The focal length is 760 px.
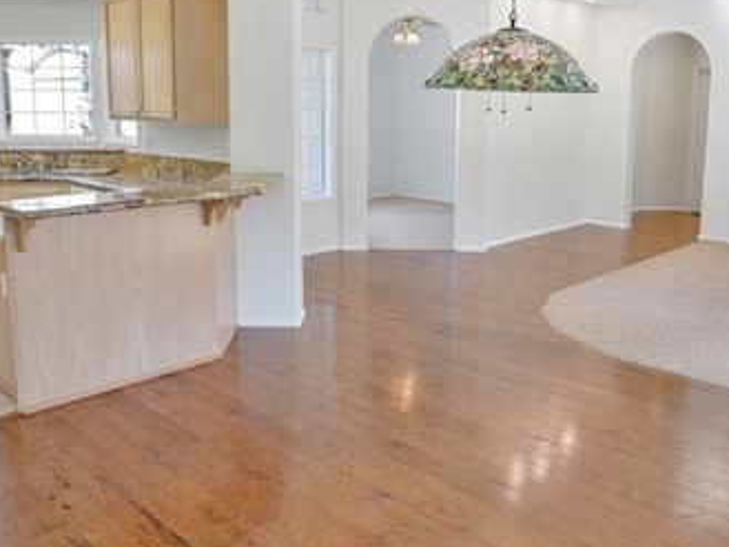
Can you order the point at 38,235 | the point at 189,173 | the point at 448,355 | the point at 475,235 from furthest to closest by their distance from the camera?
the point at 475,235 > the point at 189,173 > the point at 448,355 > the point at 38,235

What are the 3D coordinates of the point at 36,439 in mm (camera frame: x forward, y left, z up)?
(3620, 1474, -740)

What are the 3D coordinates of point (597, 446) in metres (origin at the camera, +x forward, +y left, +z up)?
(3.53, -1.08, -0.79)

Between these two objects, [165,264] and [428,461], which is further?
[165,264]

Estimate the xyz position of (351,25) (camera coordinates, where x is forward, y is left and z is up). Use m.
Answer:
(7.21, 0.12, 2.40)

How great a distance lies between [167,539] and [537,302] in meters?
3.75

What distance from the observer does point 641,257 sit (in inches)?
296

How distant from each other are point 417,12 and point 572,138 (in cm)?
268

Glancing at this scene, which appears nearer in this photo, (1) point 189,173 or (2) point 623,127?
(1) point 189,173

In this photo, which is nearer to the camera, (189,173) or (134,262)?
(134,262)

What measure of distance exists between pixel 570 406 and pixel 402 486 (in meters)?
1.21

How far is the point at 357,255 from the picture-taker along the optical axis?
750cm

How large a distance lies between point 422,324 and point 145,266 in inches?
78.1

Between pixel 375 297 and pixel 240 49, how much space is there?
7.13ft

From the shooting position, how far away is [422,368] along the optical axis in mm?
4505

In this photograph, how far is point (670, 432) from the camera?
366 centimetres

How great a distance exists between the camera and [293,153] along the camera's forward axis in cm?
491

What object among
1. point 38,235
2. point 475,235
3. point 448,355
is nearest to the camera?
point 38,235

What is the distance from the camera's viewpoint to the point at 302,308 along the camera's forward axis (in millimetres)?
5459

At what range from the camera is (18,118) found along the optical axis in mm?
7025

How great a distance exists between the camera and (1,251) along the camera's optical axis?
12.6 feet

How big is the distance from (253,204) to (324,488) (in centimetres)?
232

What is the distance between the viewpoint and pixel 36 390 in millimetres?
3913
